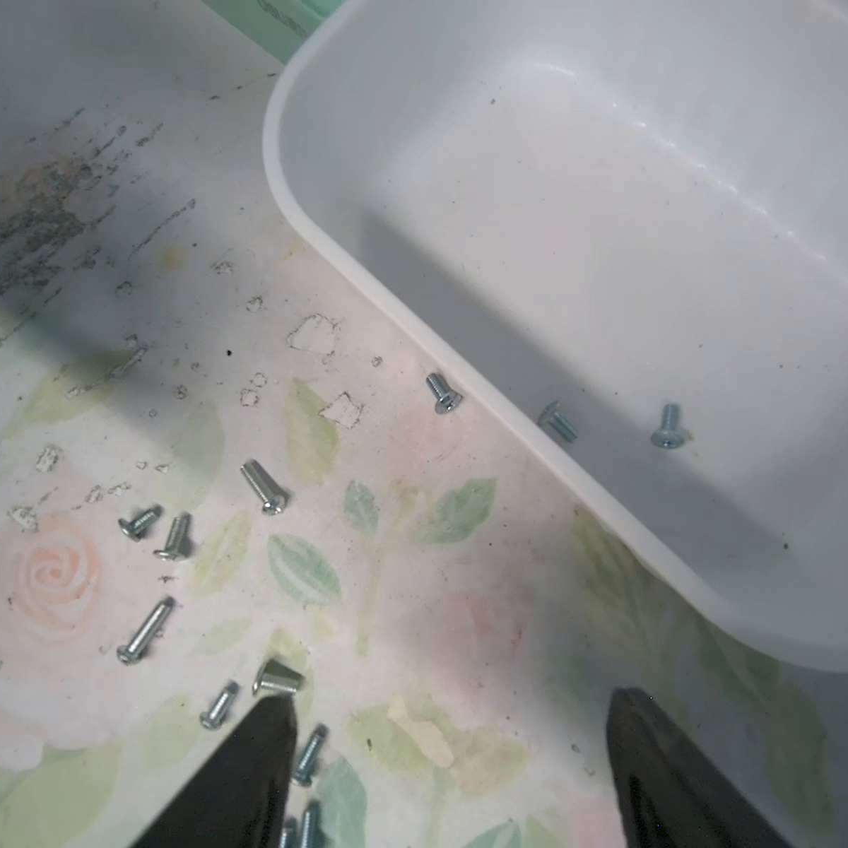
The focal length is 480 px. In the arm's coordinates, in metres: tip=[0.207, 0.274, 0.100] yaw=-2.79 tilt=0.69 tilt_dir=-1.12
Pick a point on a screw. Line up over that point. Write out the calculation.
Screw: pixel (128, 651)
Where the gripper would land: (455, 632)
Error right in the picture ≈ -0.128 m
Error up in the picture ≈ -0.009 m
Picture right, in the arm's axes = (cos(yaw), sin(yaw)) = (cos(-2.79), sin(-2.79)) = (-0.939, -0.344)
Picture up, in the arm's axes = (-sin(yaw), cos(yaw)) = (0.344, -0.939)
Move = error right × picture right + error up × picture up = -0.128 × (-0.939, -0.344) + (-0.009) × (0.344, -0.939) = (0.117, 0.052) m
New position = tip + move = (0.207, 0.274) + (0.117, 0.052) = (0.324, 0.326) m
Length of the move = √(0.117² + 0.052²) = 0.128 m
Lined up already (within 0.02 m)? 0.128 ≥ 0.02, so no
